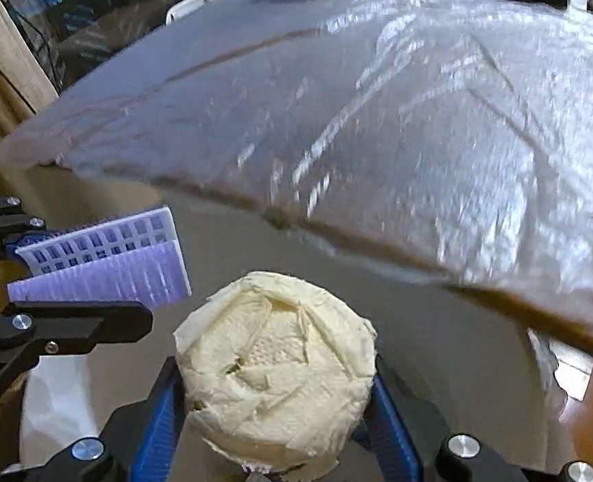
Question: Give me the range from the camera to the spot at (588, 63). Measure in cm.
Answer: Roughly 20.0 cm

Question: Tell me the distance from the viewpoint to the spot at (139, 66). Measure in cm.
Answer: Roughly 33.0 cm

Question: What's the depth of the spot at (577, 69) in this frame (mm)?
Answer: Roughly 196 mm

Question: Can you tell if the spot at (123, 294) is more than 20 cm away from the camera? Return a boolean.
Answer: False

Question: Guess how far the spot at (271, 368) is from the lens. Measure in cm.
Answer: Roughly 9.8 cm

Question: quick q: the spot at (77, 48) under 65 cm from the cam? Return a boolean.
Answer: False

